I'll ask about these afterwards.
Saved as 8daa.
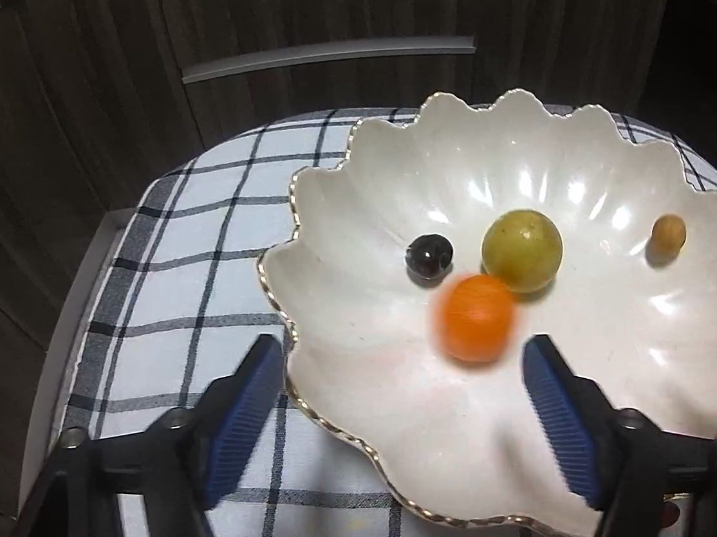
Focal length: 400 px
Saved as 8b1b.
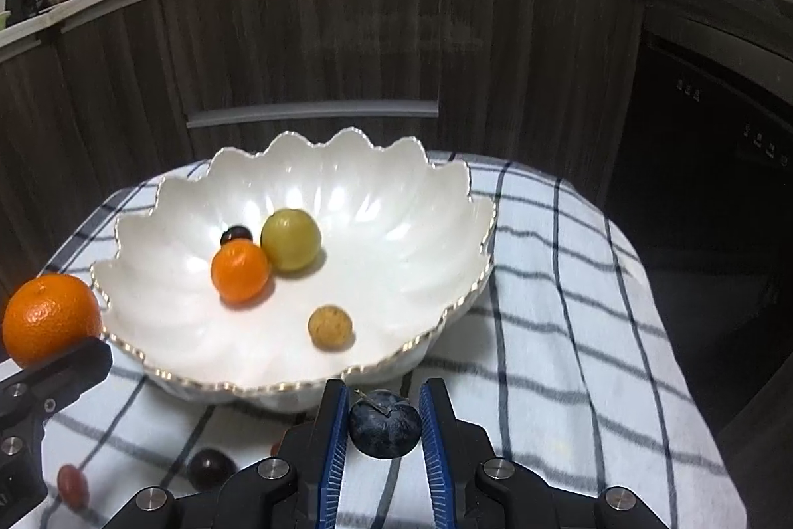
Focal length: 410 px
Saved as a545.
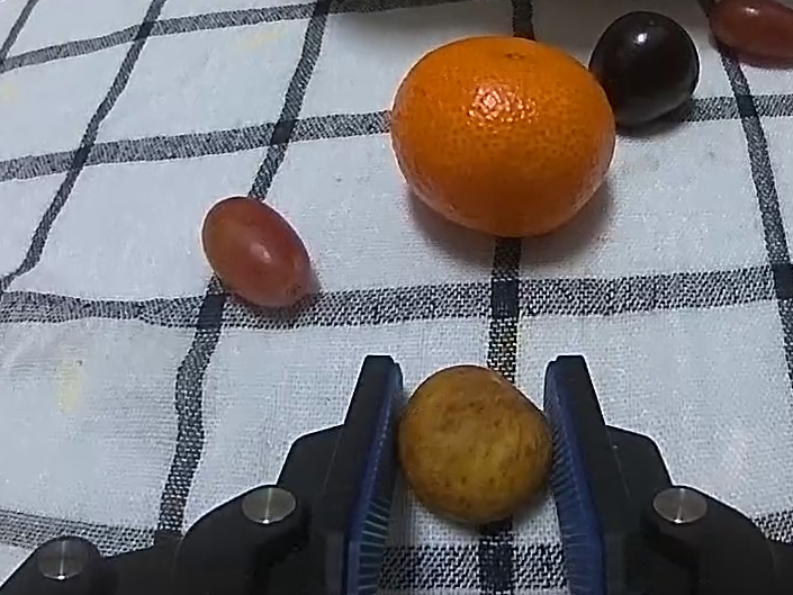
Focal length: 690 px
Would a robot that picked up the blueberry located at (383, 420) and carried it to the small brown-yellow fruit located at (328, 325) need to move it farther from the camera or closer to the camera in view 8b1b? farther
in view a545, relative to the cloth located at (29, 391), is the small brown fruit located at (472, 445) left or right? right
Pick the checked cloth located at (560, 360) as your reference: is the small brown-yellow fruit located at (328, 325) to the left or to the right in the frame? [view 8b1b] left
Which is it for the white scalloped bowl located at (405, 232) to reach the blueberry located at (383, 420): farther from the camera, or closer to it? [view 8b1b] closer
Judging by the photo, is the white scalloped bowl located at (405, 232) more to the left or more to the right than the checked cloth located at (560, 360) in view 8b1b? left
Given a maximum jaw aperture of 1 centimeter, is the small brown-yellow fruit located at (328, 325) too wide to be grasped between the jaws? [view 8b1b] yep
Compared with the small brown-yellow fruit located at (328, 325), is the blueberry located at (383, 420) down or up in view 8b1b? down
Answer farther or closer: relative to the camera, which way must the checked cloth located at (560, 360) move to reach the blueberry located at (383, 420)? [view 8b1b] closer
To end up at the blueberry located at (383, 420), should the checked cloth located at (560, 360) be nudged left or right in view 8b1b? left
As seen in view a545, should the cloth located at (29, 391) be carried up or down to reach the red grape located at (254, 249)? up
